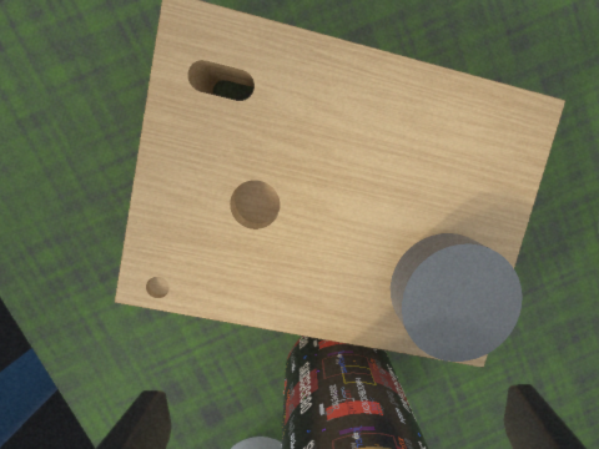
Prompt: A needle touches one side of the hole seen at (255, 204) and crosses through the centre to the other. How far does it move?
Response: about 0.9 in

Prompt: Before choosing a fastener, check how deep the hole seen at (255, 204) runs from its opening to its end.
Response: about 0.6 in

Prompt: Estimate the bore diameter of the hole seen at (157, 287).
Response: about 0.4 in

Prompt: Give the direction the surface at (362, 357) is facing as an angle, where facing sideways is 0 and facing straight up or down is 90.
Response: about 0°

